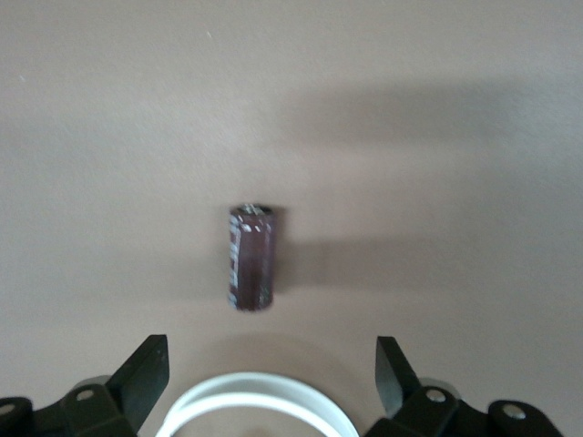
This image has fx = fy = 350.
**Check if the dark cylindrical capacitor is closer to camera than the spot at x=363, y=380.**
Yes.

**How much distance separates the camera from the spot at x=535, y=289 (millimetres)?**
Roughly 225 mm.

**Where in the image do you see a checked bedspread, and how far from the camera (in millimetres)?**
I can't see the checked bedspread here.

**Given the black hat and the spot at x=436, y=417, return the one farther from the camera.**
I can't tell, because I don't see any black hat.

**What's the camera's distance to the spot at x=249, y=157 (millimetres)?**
Roughly 219 mm.

